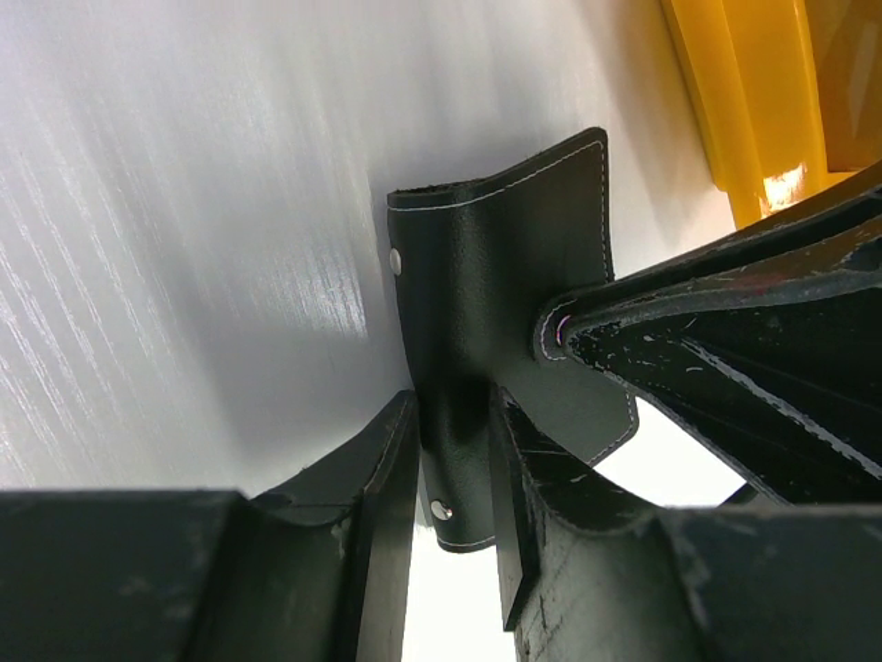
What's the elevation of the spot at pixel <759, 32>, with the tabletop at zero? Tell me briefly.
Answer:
Its height is 0.037m.
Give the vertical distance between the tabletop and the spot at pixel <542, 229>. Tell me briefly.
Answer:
It's 0.016m up.
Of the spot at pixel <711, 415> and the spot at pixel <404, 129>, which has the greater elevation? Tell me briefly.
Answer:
The spot at pixel <711, 415> is higher.
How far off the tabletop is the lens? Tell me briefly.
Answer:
The camera is at 0.123m.
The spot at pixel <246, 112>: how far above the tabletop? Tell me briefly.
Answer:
Its height is 0.000m.
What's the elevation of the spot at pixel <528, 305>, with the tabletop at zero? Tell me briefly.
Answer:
Its height is 0.015m.
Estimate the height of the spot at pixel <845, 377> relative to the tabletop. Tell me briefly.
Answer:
It's 0.086m up.
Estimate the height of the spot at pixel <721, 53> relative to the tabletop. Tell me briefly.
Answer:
It's 0.031m up.
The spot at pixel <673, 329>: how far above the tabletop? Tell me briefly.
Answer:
It's 0.053m up.
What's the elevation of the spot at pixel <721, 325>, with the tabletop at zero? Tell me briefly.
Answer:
It's 0.063m up.
